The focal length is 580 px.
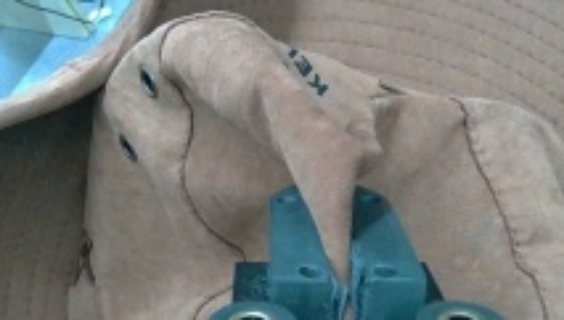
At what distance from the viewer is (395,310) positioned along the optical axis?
0.08 meters

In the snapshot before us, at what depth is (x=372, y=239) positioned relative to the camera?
0.09 meters

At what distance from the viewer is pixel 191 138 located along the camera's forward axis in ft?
0.44

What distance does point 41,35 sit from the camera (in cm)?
176.0

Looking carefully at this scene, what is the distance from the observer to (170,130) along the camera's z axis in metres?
0.13

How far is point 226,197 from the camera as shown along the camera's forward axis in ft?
0.45
